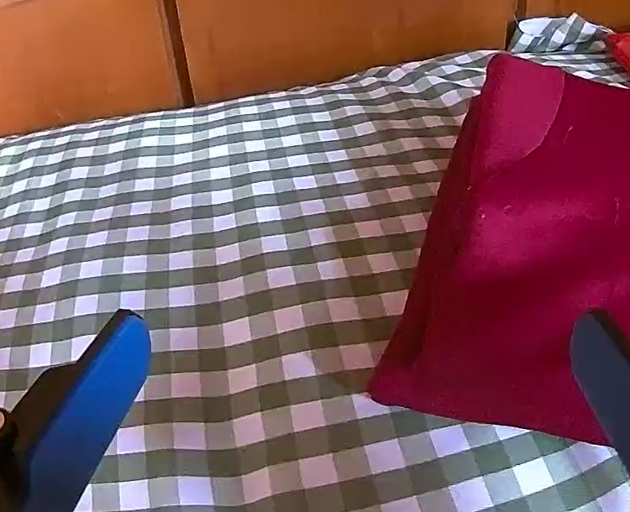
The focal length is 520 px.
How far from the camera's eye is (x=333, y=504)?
19.9 cm

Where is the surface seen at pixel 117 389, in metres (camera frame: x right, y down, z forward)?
(-0.041, 0.029, 0.101)

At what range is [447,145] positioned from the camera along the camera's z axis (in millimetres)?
387

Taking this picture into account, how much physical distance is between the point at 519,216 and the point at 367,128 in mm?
220

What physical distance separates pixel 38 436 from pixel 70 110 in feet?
1.706

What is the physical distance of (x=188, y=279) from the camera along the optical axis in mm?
297

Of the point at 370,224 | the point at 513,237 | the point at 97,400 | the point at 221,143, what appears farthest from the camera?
the point at 221,143

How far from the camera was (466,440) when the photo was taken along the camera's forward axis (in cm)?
21.4

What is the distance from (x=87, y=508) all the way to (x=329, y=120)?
0.344 metres

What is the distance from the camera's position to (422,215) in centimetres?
32.6

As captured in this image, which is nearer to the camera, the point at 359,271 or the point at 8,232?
the point at 359,271

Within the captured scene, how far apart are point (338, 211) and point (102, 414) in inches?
10.01

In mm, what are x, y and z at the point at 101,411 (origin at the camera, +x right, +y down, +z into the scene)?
(-42, 32, 94)

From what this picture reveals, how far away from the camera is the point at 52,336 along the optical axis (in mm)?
269

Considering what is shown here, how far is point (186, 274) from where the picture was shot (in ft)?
0.984

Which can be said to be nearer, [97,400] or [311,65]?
[97,400]

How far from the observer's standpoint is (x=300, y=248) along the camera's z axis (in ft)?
1.011

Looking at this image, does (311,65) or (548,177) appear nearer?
(548,177)

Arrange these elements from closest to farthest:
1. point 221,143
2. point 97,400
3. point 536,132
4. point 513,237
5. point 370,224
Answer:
1. point 97,400
2. point 513,237
3. point 536,132
4. point 370,224
5. point 221,143

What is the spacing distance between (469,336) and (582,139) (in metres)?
0.147

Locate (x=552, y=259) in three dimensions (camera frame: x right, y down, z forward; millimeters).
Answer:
(100, 4, 205)

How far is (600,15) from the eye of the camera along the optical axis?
1.870ft

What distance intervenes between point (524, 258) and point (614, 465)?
0.106m
